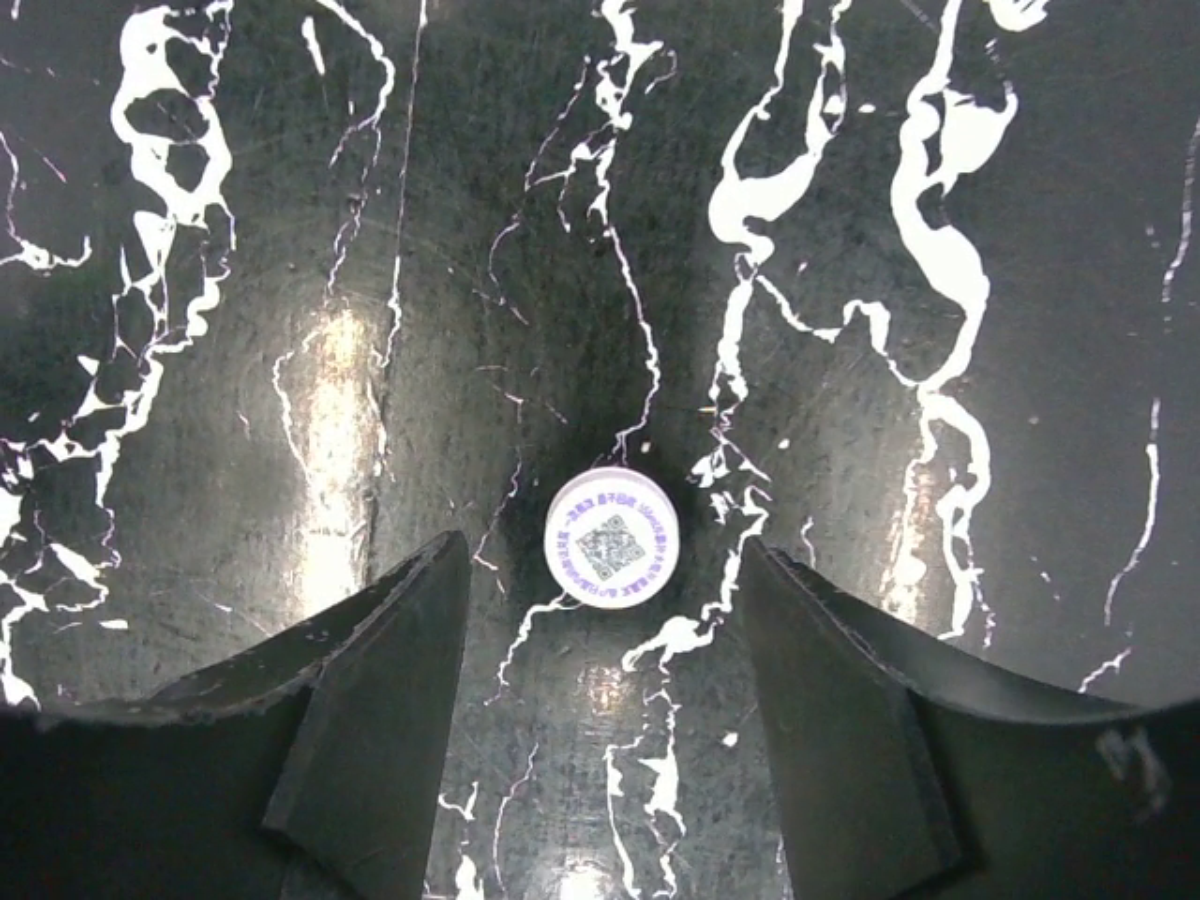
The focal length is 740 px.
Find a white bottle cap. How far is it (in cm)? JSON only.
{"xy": [610, 524], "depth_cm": 15.9}
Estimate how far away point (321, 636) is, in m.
0.09
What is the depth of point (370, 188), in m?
0.16
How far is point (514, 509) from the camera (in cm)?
17.1
